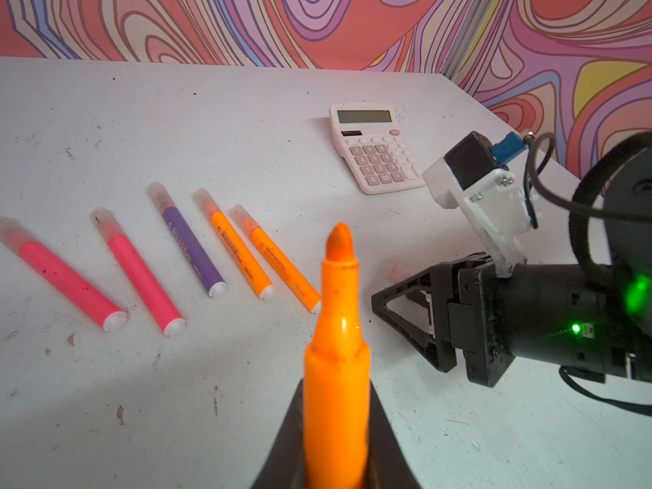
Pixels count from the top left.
**Question:** Need to know how much deeper the point at [566, 456] is than the point at [543, 330].
A. 6.9 cm
B. 10.3 cm
**Answer:** A.

**Question:** How much depth separates the uncapped orange pen at [336, 322] from the point at [20, 448]?
A. 17.0 cm
B. 47.8 cm
C. 10.1 cm
D. 28.5 cm
**Answer:** C.

**Question:** Camera-to-point at [421, 211] range?
A. 52.6 cm
B. 36.5 cm
C. 17.6 cm
D. 25.4 cm
**Answer:** B.

**Question:** Checking: how far is the point at [540, 316] from my camera right now?
A. 22.7 cm
B. 15.5 cm
**Answer:** B.

**Question:** Can you tell me which is farther away, the point at [79, 224] or the point at [492, 106]?
A. the point at [492, 106]
B. the point at [79, 224]
**Answer:** A.

**Question:** Estimate how far the point at [540, 316] lies from the uncapped orange pen at [336, 322] in the physical scene.
A. 15.5 cm
B. 7.7 cm
**Answer:** A.

